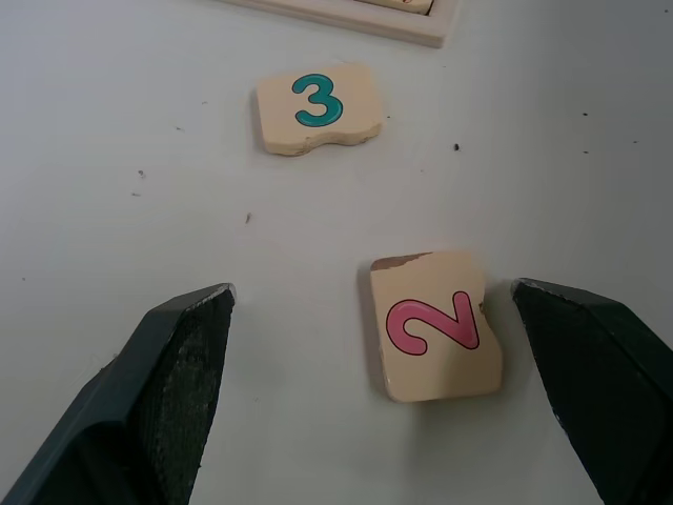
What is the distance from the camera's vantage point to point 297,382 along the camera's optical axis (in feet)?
0.320

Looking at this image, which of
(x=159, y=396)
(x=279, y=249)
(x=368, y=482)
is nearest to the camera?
(x=159, y=396)

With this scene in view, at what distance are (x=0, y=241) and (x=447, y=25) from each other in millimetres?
151

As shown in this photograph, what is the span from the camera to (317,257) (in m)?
0.109

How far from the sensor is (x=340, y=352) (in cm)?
10.0

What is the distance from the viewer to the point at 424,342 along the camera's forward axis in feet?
0.324

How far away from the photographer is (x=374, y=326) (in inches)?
4.02

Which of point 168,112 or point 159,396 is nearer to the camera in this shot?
point 159,396

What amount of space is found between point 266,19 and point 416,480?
146 mm

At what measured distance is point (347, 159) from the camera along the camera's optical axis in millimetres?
120

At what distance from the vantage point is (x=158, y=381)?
0.063 metres

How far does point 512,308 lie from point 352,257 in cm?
4.2

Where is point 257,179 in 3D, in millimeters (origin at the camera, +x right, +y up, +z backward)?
(-23, 21, -119)

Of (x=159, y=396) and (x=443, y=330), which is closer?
(x=159, y=396)

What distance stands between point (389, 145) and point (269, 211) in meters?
0.040

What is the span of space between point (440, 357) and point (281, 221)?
0.177ft

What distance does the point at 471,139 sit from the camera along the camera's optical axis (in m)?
0.122

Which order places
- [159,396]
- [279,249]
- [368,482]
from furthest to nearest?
[279,249] → [368,482] → [159,396]

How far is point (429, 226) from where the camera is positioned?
0.366 feet

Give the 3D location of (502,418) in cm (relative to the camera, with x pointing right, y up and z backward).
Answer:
(3.7, -3.8, -9.3)

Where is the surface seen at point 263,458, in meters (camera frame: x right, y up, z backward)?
(-0.016, -0.046, -0.091)

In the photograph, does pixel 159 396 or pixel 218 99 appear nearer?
pixel 159 396

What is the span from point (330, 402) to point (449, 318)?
1.37 inches
